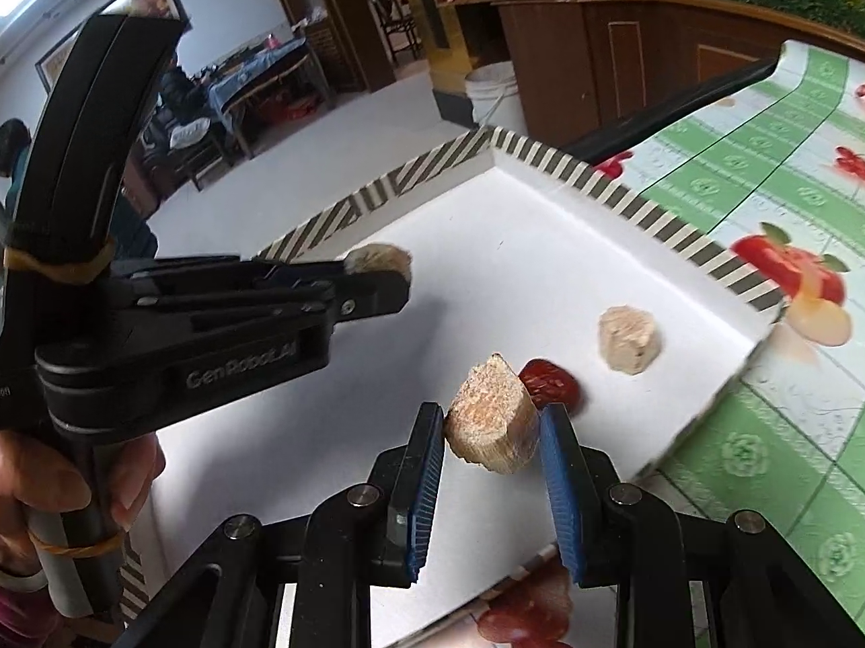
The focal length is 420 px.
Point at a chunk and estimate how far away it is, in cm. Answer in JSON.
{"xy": [629, 339], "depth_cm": 16.8}
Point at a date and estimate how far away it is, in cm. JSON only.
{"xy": [552, 382], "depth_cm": 16.4}
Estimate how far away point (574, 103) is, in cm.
138.1
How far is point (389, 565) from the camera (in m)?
0.065
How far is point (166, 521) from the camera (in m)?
0.165
